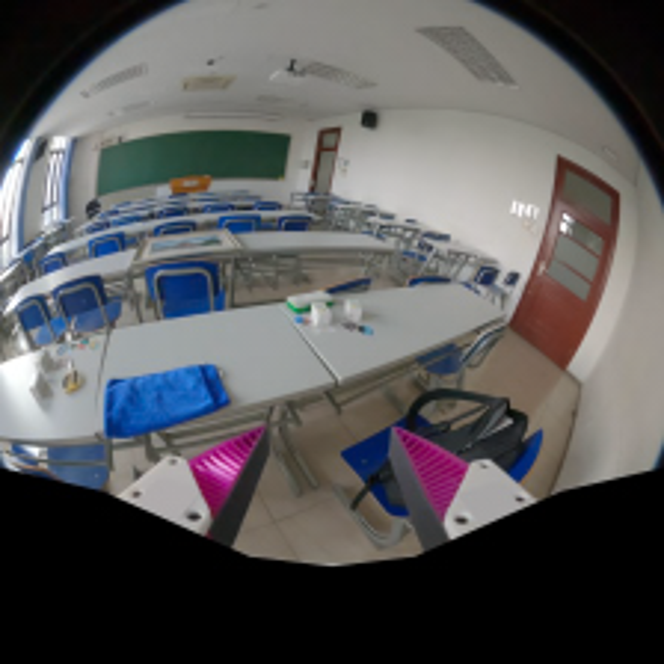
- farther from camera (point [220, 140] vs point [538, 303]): point [220, 140]
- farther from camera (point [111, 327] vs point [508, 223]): point [508, 223]
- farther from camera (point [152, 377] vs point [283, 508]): point [283, 508]
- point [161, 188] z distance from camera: 466cm
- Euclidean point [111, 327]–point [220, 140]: 642cm
